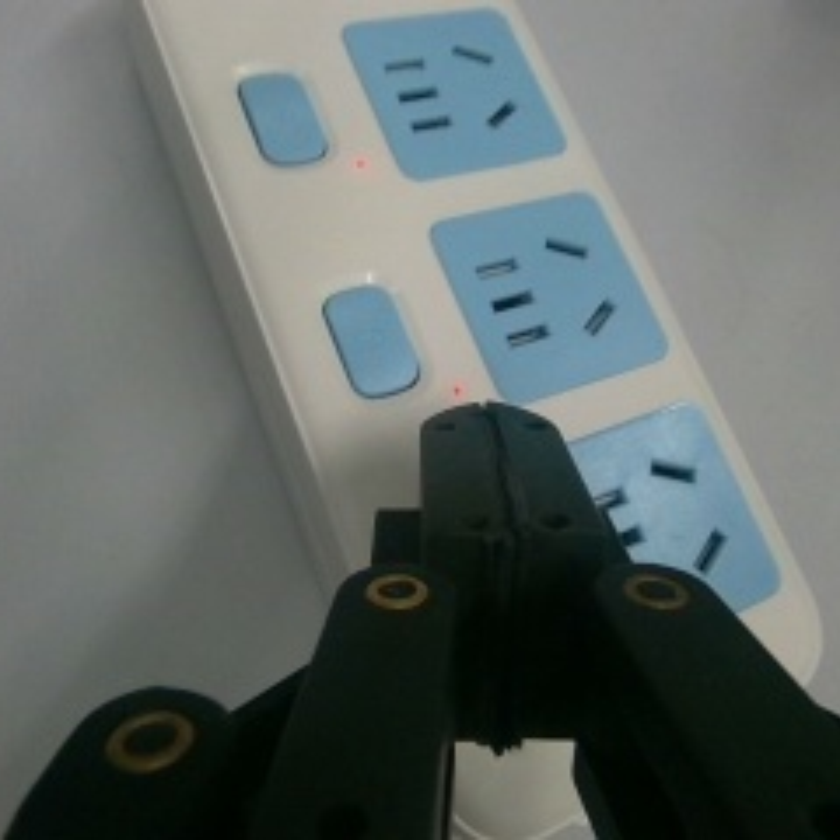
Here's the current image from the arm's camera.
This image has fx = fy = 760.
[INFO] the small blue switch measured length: 18 mm
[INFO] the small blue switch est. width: 11 mm
